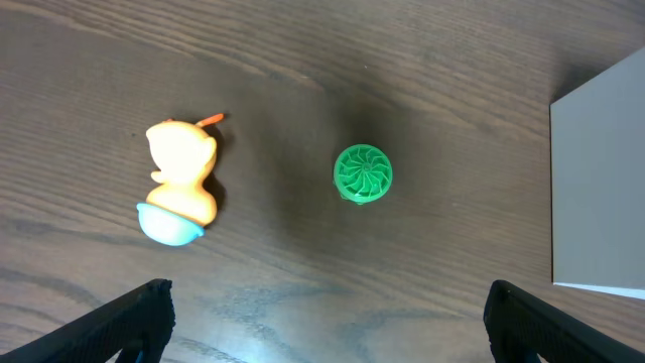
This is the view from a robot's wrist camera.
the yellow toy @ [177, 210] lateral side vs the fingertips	left
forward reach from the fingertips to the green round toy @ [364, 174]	18.6 cm
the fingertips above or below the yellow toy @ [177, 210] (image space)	below
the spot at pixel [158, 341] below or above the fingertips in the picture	below
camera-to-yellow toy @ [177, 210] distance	25.0 cm
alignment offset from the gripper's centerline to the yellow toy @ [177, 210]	left: 11.2 cm, down: 5.7 cm
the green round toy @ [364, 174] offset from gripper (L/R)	right: 3.4 cm
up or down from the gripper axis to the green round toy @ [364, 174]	down
